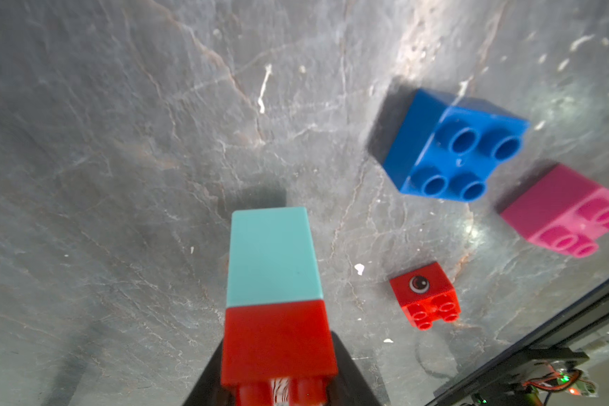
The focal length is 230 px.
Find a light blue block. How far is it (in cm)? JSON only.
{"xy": [273, 271], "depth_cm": 8.1}
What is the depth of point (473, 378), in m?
0.29
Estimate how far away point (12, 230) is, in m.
0.12
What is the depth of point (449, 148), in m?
0.08
